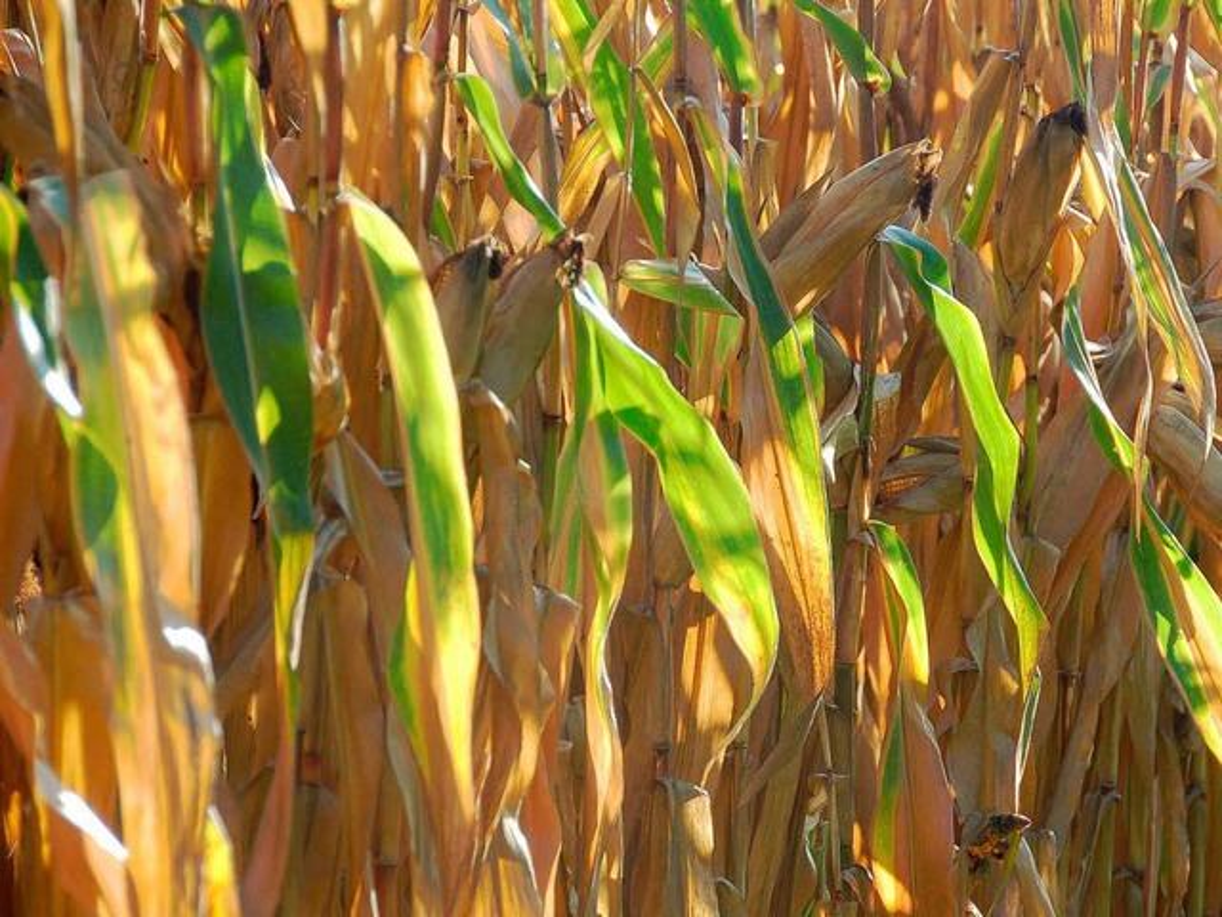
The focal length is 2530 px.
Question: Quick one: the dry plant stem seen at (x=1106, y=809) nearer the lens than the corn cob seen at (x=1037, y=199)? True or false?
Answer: False.

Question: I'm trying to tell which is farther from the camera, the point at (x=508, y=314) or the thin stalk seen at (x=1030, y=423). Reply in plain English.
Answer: Looks like the thin stalk seen at (x=1030, y=423).

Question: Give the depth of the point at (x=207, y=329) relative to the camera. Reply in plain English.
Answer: Roughly 174 cm.

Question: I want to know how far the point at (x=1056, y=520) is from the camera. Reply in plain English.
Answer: Depth: 250 cm.

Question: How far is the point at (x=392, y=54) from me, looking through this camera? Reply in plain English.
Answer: I'd estimate 191 cm.

